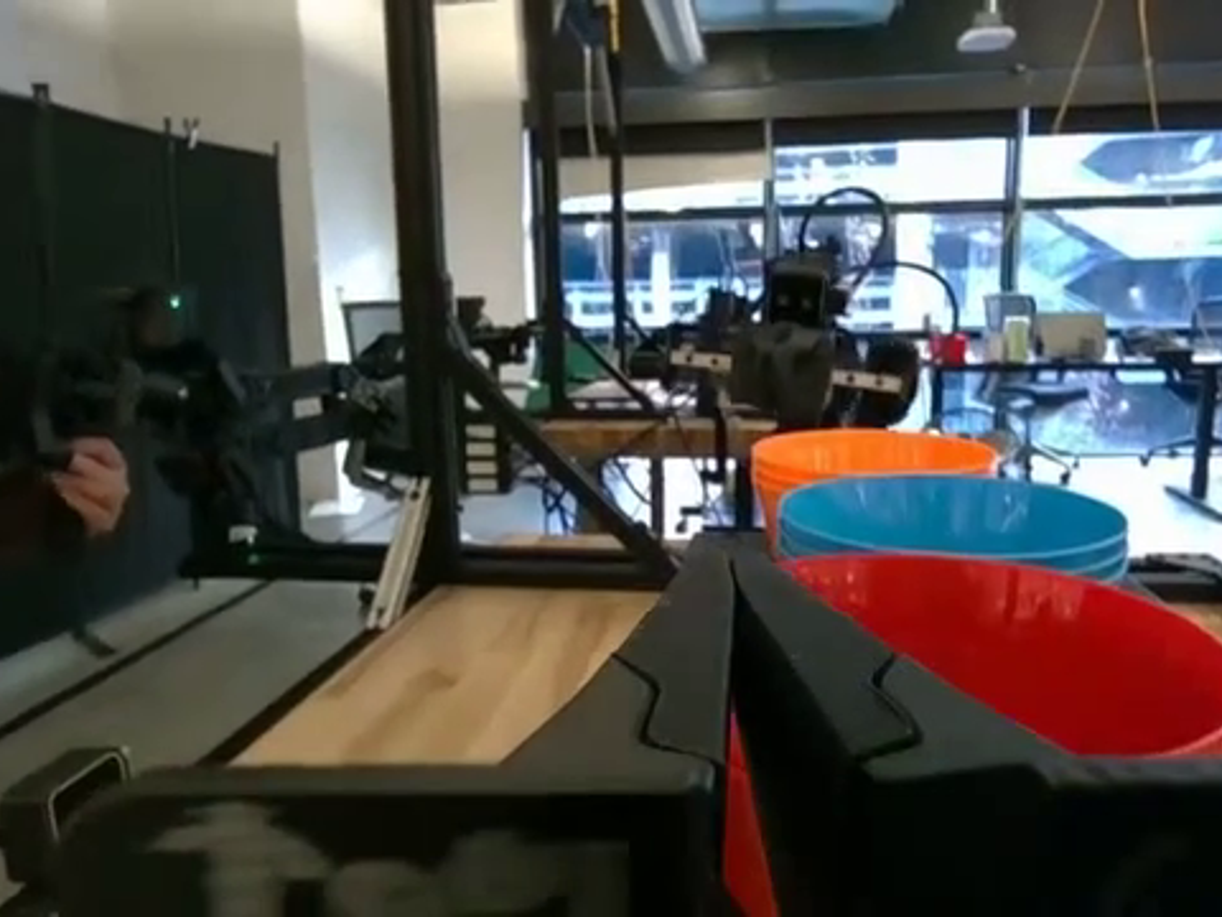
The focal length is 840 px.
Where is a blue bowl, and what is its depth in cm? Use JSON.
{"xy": [910, 513], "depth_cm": 33.7}
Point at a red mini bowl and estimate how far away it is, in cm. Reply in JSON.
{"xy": [1085, 661], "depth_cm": 21.0}
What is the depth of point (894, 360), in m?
0.608
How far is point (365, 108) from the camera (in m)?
3.977
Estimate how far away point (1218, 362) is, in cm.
442.5
